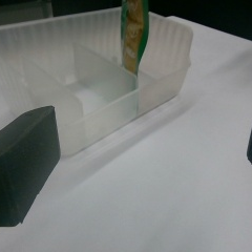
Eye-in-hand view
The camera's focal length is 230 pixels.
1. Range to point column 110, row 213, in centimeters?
Approx. 19.7 cm.
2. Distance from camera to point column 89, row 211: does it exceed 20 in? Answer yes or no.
No.
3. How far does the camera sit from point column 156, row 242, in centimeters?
Approx. 18.0 cm.
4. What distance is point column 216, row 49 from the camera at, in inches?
Approx. 19.5 in.
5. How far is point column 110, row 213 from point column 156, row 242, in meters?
Approx. 0.044 m.
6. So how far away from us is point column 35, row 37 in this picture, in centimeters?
Approx. 28.3 cm.
